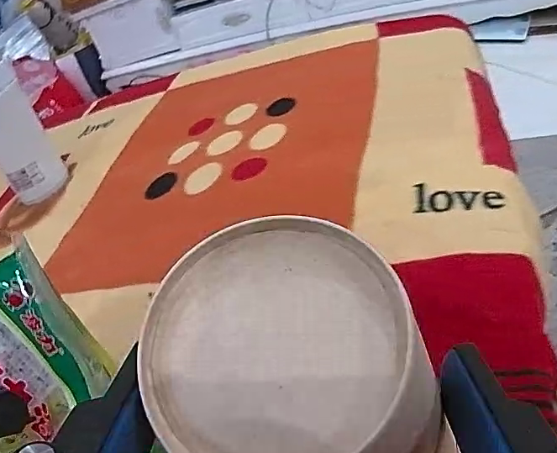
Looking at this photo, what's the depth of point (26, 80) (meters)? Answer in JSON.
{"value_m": 1.765}
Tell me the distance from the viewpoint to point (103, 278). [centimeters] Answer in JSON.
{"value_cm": 36.0}
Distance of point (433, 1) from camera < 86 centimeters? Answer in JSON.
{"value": false}
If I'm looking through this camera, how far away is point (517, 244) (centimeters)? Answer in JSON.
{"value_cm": 26.4}
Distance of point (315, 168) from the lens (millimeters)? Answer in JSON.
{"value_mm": 377}
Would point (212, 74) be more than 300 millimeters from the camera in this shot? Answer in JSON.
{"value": true}
